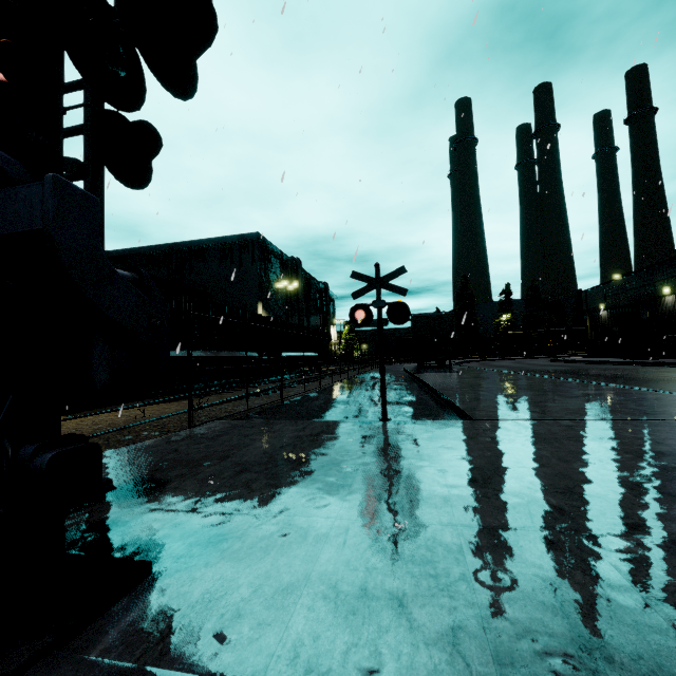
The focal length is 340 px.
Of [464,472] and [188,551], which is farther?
[464,472]

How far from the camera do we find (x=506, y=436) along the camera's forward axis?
4.54m

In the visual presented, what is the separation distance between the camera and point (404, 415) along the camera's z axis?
8.65m

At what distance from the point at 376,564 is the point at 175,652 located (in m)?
1.00

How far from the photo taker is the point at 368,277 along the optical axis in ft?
20.7

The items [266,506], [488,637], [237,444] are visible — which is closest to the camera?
[488,637]

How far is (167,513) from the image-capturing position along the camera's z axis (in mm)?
2604

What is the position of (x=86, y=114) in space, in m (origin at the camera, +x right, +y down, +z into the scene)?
(-2.44, -2.17, 3.28)

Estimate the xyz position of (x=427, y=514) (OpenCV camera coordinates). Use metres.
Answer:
(0.64, 1.26, 2.42)

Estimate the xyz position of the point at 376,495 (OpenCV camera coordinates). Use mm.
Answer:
(317, 1299, 2781)

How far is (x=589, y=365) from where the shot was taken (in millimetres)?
26781

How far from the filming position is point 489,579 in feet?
5.59

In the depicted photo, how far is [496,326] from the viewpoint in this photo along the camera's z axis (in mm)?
76562

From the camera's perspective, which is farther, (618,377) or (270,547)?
(618,377)

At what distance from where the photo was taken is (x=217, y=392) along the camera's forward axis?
40.1 ft

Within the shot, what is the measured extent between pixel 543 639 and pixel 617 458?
2.95 m

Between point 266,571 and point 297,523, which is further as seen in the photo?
point 297,523

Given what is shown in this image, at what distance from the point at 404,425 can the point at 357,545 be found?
3.65m

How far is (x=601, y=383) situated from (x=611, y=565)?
36.2 ft

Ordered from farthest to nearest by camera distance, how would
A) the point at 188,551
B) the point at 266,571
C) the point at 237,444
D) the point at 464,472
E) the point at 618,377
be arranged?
the point at 618,377 → the point at 237,444 → the point at 464,472 → the point at 188,551 → the point at 266,571

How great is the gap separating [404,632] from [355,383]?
607 inches

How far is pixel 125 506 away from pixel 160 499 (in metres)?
0.25

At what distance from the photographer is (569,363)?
32.1 metres
